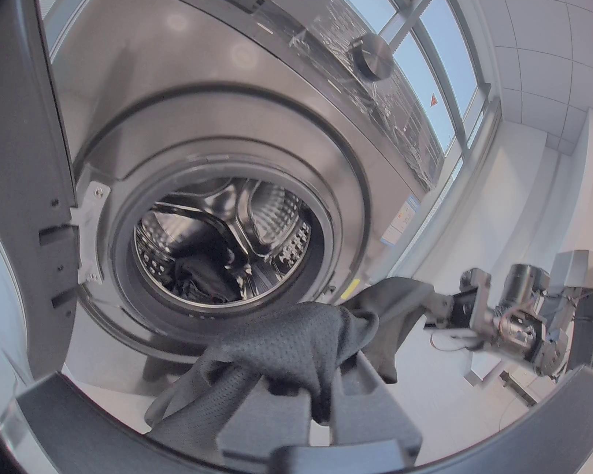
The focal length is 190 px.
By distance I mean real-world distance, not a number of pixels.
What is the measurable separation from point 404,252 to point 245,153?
213.5 centimetres

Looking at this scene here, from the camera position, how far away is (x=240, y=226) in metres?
0.54

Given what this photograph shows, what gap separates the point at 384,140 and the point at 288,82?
0.502 ft

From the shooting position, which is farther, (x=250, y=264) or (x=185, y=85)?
(x=250, y=264)

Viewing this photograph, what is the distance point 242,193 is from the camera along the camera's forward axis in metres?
0.48

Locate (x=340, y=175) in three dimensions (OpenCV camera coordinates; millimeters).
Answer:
(59, -84, 247)

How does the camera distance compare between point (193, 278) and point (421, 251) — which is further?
point (421, 251)

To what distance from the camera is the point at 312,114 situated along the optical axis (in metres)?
0.18

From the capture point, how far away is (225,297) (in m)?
0.40

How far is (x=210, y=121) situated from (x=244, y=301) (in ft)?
1.15

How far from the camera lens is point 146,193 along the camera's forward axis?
16.0 centimetres

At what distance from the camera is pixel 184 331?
277 millimetres

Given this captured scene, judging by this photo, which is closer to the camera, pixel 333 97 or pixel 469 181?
pixel 333 97

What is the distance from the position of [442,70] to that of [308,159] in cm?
185.6

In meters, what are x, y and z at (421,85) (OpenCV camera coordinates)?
(0.944, -1.161, 1.002)

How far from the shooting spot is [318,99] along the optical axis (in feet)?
0.56

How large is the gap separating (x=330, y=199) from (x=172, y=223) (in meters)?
0.43

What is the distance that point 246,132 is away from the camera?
175 millimetres

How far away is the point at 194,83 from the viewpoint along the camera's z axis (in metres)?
0.13

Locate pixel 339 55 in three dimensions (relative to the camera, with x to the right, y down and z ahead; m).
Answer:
(0.040, -0.187, 0.142)

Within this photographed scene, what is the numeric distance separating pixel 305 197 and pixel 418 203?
10.67 inches

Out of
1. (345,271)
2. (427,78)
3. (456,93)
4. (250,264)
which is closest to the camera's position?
(345,271)

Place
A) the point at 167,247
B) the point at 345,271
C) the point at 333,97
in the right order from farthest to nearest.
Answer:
the point at 167,247
the point at 345,271
the point at 333,97
